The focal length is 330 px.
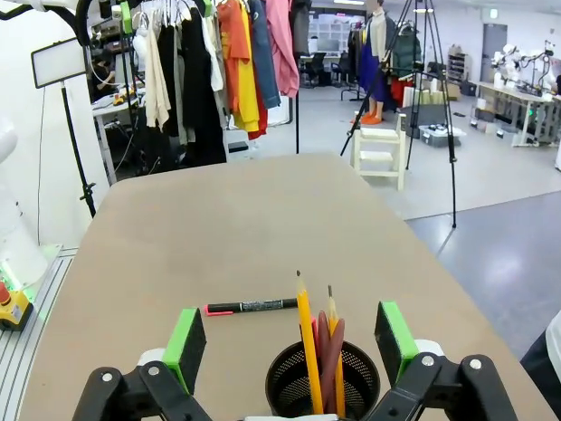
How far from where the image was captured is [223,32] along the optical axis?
1560 millimetres

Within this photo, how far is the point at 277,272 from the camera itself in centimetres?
46.8

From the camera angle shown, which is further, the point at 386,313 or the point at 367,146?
the point at 367,146

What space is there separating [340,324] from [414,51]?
4.003 metres

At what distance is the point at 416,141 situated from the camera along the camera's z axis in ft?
12.618

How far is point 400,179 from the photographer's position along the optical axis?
8.964 ft

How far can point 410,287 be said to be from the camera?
0.423 metres

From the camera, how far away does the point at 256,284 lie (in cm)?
44.9

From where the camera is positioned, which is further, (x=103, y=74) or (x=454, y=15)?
(x=454, y=15)

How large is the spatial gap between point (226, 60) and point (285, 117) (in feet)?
9.338

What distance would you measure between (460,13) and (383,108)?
12.361ft

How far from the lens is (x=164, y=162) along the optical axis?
111.94 inches

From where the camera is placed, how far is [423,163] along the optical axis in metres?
3.230

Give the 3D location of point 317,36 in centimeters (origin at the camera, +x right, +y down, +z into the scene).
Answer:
(68.7, -331.0, 564.0)

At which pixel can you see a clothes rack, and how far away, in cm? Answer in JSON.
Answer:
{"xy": [222, 56], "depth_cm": 163.4}

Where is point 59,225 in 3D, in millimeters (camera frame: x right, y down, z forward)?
(-1264, 79, 1581)

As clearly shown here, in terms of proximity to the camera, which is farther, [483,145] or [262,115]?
[483,145]

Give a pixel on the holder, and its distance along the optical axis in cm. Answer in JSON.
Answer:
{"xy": [300, 384], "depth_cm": 26.6}

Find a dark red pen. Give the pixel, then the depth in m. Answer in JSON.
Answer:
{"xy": [336, 351], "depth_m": 0.228}

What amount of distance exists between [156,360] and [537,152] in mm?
5281
